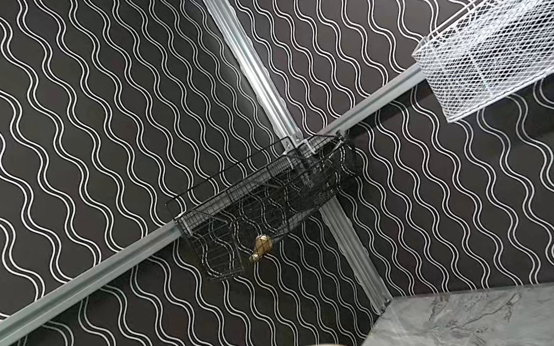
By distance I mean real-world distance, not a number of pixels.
| the spot at pixel (436,43) ↔ the spot at pixel (145,136) distance | 19.5 inches |
| the spot at pixel (436,43) distance from viewpoint | 17.6 inches |
| the spot at pixel (145,136) camera distance | 24.6 inches |
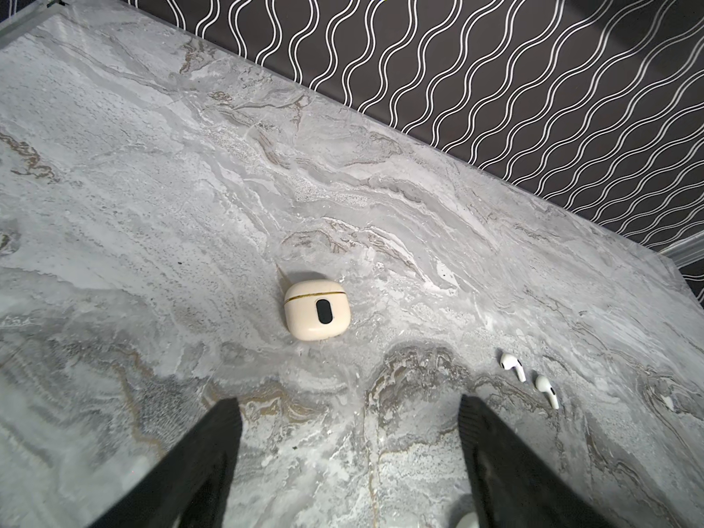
| the spot at pixel (582,169) ↔ the spot at pixel (295,437) distance | 25.1 inches |
| the spot at pixel (582,169) distance from viewpoint | 21.3 inches |
| the spot at pixel (295,437) camera distance | 8.3 inches |
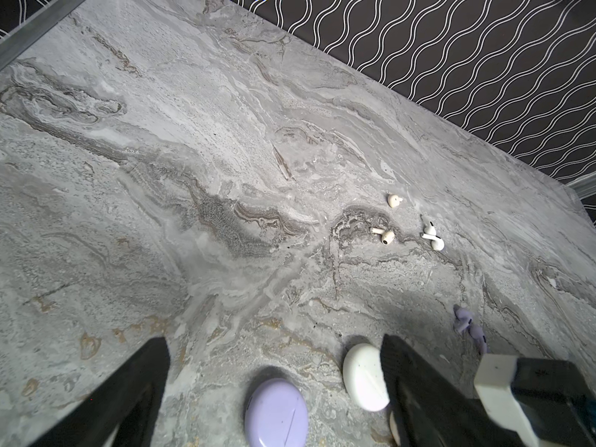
| the spot at pixel (222,285) ↔ the spot at pixel (432,187) distance | 15.2 inches |
| the spot at pixel (222,285) distance from viewpoint | 9.0 inches |
| the spot at pixel (146,128) camera distance | 9.9 inches |
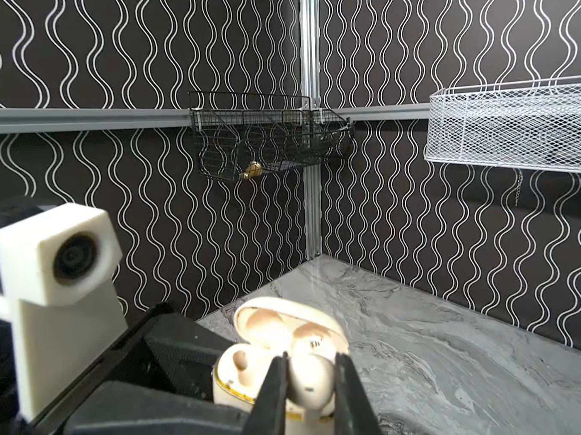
| the spot at pixel (275,113) ↔ the spot at pixel (115,406) distance | 26.8 inches |
| the spot at pixel (275,113) distance from viewpoint | 28.4 inches |
| the spot at pixel (312,254) camera distance | 36.7 inches |
